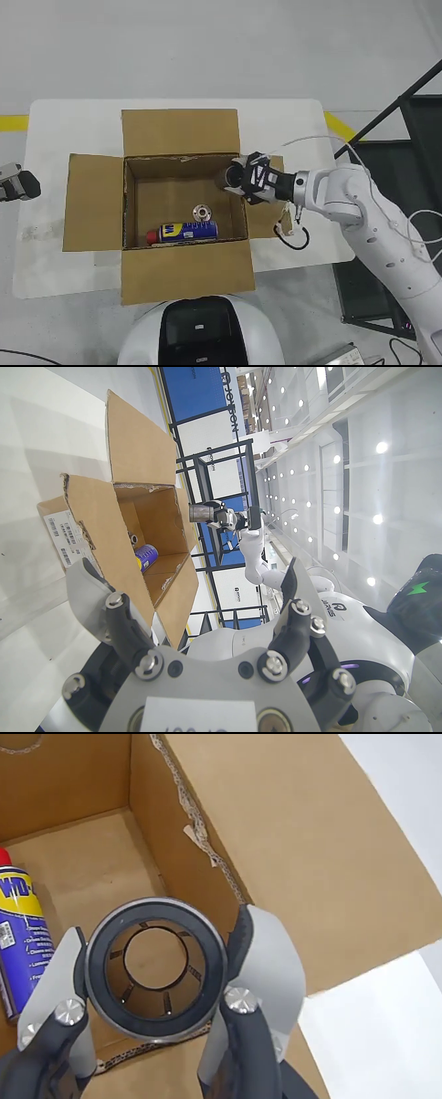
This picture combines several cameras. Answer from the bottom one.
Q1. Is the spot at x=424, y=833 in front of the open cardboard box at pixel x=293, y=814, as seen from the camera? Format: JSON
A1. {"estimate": false}

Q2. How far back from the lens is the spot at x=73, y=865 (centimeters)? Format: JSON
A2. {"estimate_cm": 37.1}

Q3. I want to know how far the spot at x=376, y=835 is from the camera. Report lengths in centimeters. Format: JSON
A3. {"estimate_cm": 25.9}

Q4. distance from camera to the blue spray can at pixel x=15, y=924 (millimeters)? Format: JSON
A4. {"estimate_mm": 270}

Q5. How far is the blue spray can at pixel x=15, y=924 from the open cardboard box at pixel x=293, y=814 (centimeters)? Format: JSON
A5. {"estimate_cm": 26.8}

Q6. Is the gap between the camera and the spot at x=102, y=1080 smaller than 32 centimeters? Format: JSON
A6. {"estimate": true}

